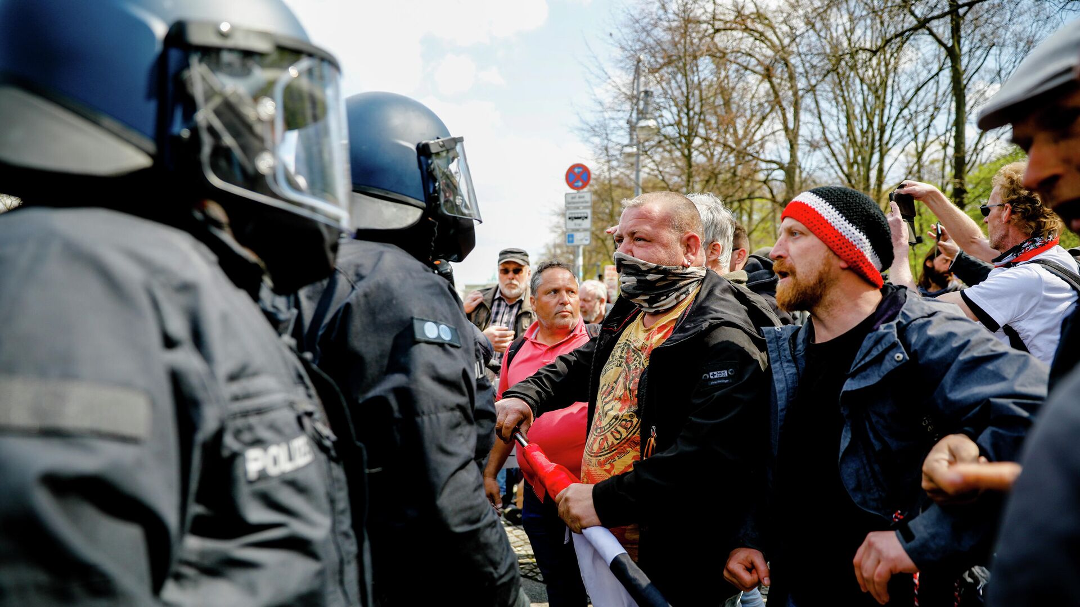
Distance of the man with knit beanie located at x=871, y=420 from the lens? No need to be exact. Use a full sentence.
Along the camera's viewing axis, the man with knit beanie located at x=871, y=420 is 1.6 m out.
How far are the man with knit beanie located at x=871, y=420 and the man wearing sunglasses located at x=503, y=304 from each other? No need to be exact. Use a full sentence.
As the crow flies, the man with knit beanie located at x=871, y=420 to the man wearing sunglasses located at x=503, y=304 is 3.1 m.
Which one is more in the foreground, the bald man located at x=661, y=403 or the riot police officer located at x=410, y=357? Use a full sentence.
Depth-wise, of the bald man located at x=661, y=403 and the riot police officer located at x=410, y=357, the nearer is the riot police officer.
